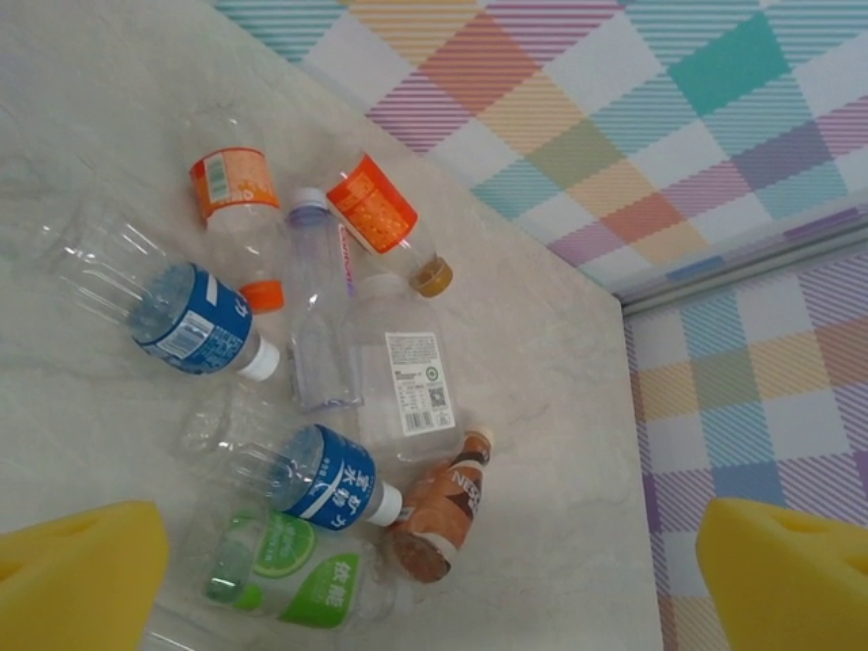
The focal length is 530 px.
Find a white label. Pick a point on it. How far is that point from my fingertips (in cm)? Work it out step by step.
Where the fingertips would meet: at (430, 528), depth ≈ 9.3 cm
White label: at (414, 353), depth ≈ 44.9 cm
Forward = object depth − fingertip depth = 44.9 − 9.3 = 35.6 cm
Right of the fingertips ≈ -1.1 cm
Down from the fingertips ≈ -1.3 cm
Distance = √(forward² + right² + down²) = √(35.6² + (-1.1)² + (-1.3)²) = 35.6 cm
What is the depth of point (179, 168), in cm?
40.0
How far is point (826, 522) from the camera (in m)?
0.078
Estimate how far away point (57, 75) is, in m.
0.356
